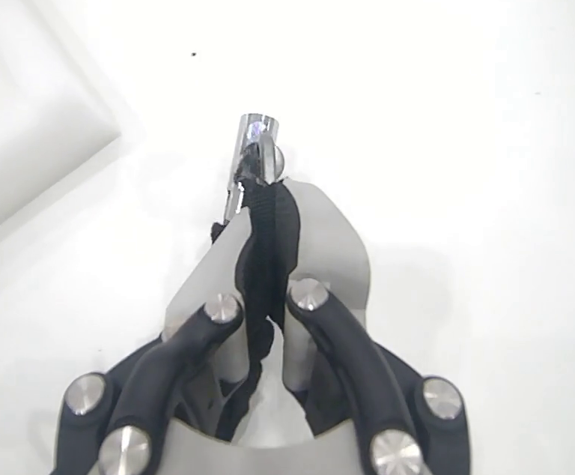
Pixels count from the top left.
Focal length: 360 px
Input: Estimate the camera's range to the point at column 379, row 84. Answer in millimetres. Digits only.
Output: 198
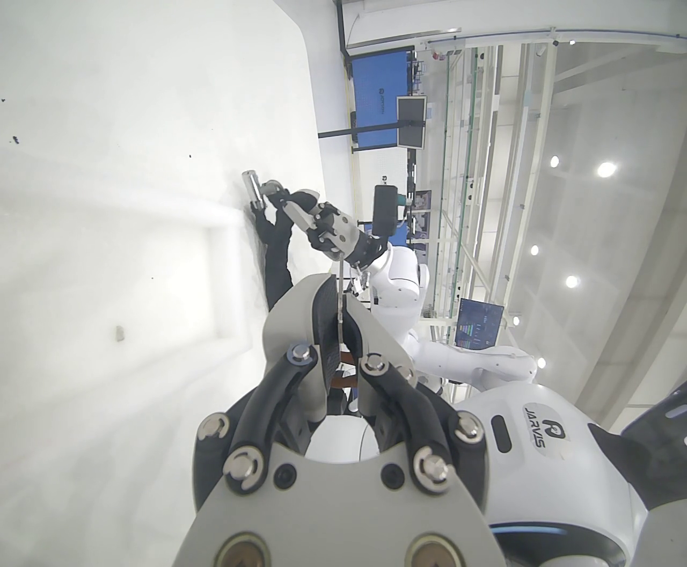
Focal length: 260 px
Input: Estimate the camera's range to the point at column 511, row 369. Answer in millimetres. Digits only.
Output: 540
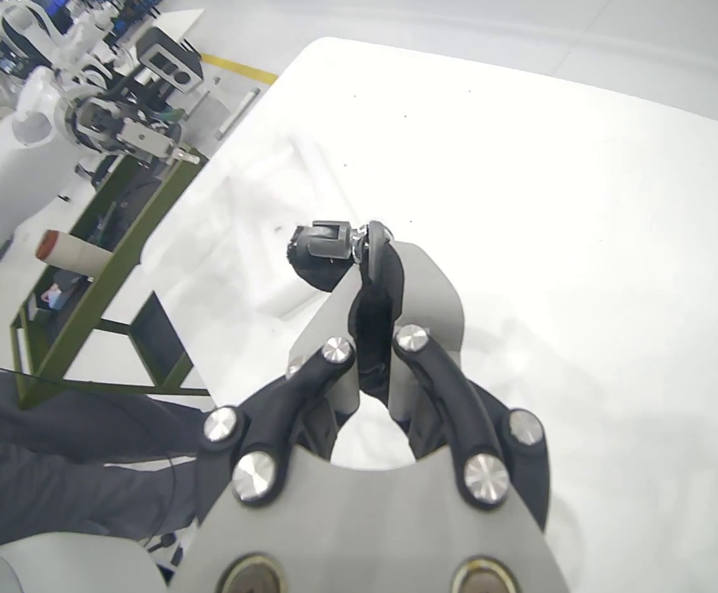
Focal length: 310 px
Input: Estimate the camera's range to the point at column 571, row 296. Answer in millimetres. Digits only.
Output: 268
